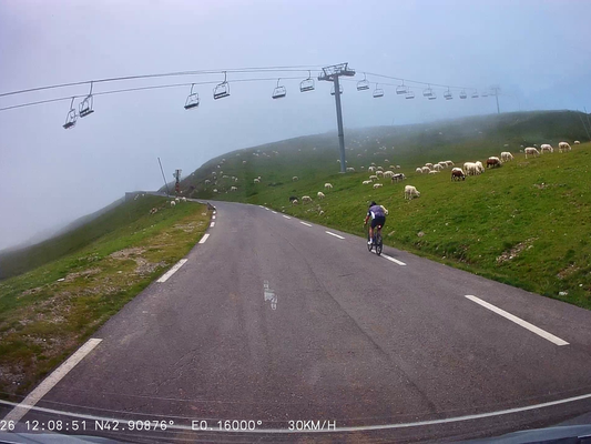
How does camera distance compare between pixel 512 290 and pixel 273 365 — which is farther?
pixel 512 290

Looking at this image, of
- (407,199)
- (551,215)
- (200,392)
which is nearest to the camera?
(200,392)

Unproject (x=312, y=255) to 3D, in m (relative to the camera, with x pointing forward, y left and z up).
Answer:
(15.56, -0.53, -1.07)

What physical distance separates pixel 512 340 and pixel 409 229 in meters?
15.1

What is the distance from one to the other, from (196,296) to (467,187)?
22.0 metres

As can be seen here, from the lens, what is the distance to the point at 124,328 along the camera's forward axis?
785 cm

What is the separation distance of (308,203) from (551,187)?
2883 cm

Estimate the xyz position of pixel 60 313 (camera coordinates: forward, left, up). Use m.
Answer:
(8.83, 4.07, -1.59)

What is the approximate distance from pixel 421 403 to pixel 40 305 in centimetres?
757

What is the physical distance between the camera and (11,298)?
10423 millimetres

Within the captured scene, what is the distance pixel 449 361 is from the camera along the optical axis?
228 inches

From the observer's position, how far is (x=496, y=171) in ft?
110

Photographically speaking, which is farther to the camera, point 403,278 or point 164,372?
point 403,278

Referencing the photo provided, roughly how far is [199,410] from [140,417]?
0.52 meters

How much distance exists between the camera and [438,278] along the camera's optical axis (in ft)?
37.0

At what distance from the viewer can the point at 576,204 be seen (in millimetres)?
16425

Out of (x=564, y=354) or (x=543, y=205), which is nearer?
(x=564, y=354)

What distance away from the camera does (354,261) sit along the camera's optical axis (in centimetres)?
1425

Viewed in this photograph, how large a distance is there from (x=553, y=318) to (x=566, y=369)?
2.51 m

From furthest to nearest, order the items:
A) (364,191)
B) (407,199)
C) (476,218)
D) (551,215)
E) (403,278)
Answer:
(364,191)
(407,199)
(476,218)
(551,215)
(403,278)

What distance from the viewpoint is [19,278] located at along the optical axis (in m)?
16.4

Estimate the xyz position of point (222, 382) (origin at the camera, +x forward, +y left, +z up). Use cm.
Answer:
(538, 78, -173)

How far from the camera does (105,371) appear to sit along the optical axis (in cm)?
588
